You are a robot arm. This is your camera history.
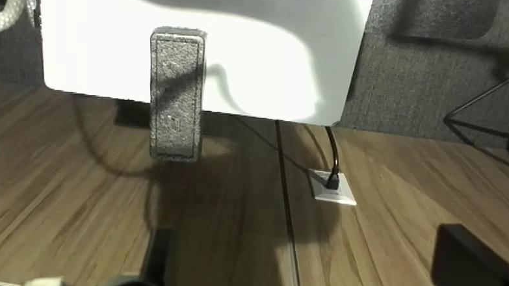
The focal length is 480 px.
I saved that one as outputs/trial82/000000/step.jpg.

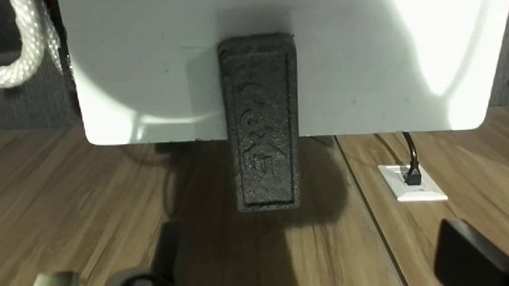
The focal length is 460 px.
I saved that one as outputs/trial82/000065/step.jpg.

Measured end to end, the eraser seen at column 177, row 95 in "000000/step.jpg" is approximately 124 mm.
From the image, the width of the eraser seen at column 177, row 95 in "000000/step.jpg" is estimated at 47 mm.
